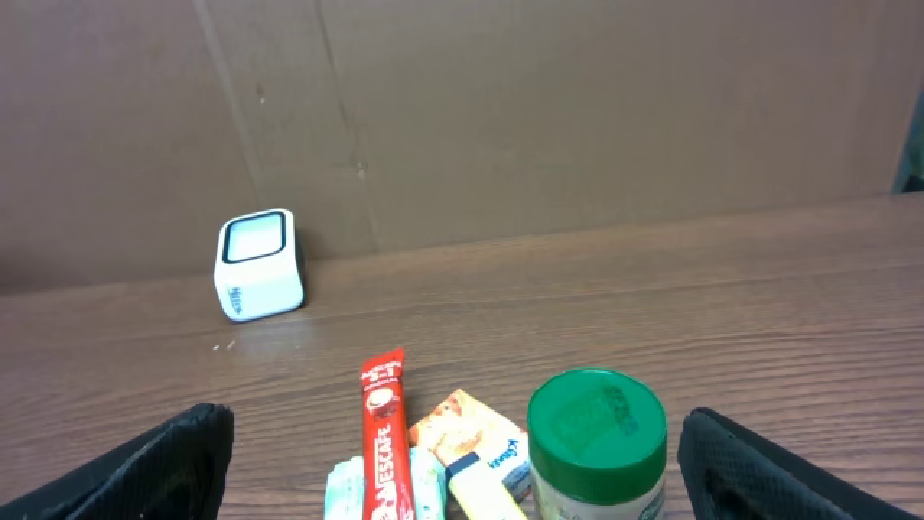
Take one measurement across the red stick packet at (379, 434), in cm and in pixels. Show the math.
Physical size ≈ 2.7 cm
Endpoints: (363, 434), (406, 434)
Size in pixels = 406 - 363 = 43 px
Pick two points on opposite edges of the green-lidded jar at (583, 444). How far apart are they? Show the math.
Physical size ≈ 5.8 cm
Endpoints: (530, 444), (666, 444)
Size in pixels = 666 - 530 = 136 px
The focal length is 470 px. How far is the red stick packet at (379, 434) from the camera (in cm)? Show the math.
Depth = focal length * physical size / size in pixels = 470 * 2.7 / 43 = 29.5 cm
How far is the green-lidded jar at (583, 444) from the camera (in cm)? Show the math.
Depth = focal length * physical size / size in pixels = 470 * 5.8 / 136 = 20.0 cm
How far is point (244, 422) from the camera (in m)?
0.38
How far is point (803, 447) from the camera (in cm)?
27.9
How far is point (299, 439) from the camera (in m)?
0.35
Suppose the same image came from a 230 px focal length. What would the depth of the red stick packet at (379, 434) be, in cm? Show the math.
Depth = focal length * physical size / size in pixels = 230 * 2.7 / 43 = 14.4 cm
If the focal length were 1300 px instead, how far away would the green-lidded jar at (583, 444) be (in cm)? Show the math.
Depth = focal length * physical size / size in pixels = 1300 * 5.8 / 136 = 55.4 cm
